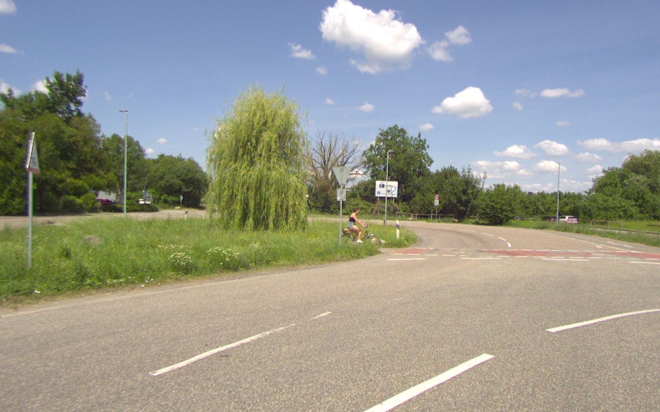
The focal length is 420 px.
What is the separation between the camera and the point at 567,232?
98.3 feet

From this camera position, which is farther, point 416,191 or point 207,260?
point 416,191

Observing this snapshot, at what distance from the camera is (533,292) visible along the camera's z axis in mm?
8303

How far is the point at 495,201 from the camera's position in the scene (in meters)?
42.6

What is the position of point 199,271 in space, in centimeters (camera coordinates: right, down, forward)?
(-308, 148, 989)

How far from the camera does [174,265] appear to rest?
9.64 meters

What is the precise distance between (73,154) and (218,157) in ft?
87.5

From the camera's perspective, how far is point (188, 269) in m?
9.76

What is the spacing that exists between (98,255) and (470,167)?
4403 centimetres

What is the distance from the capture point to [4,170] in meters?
32.3

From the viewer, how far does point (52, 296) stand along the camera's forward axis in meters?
7.10

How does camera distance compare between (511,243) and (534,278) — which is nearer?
(534,278)

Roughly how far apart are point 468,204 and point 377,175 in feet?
79.1

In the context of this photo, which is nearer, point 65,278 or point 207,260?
point 65,278

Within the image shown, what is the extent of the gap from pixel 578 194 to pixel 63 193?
73.0 m

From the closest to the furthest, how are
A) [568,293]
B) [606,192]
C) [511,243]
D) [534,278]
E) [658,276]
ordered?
[568,293], [534,278], [658,276], [511,243], [606,192]

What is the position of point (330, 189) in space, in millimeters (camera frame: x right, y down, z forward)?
(153, -2597, 70097)

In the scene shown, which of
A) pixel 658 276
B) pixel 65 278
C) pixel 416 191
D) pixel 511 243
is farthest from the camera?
pixel 416 191

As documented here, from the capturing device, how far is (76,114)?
1999 inches

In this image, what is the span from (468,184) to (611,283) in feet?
130

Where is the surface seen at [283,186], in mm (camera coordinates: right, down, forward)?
(-2971, -1203, 26801)

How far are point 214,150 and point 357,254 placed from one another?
671 inches

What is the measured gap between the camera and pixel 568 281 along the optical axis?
9428mm
